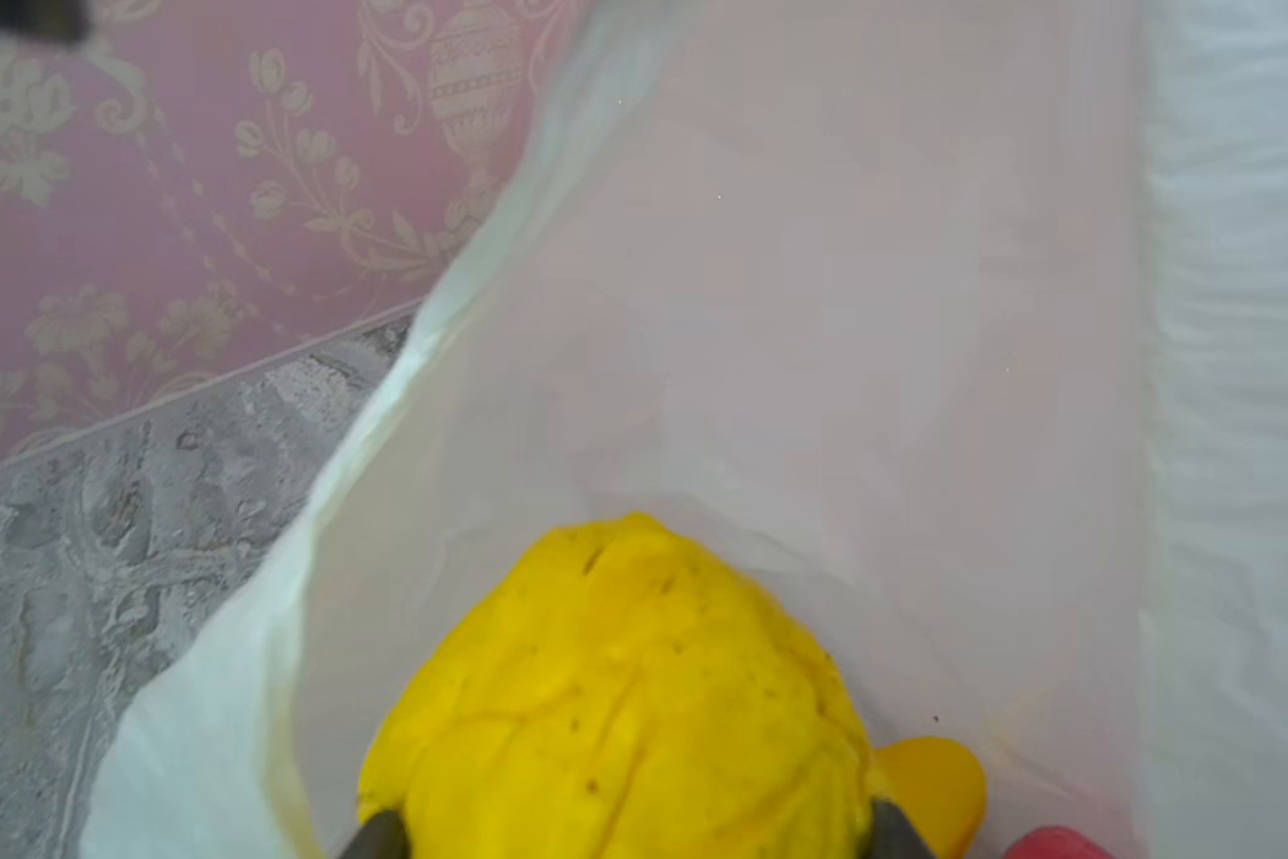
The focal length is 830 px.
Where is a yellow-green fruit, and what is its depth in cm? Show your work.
Location: (621, 751)
Edge pixels: (407, 826), (869, 826)
Size in pixels = 869 - 407 = 462 px
Real size ≈ 4.6 cm
Distance = focal length * real size / size in pixels = 830 * 4.6 / 462 = 8.3 cm
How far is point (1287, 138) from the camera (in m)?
0.075
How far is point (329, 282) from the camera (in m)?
0.584
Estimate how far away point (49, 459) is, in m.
0.429
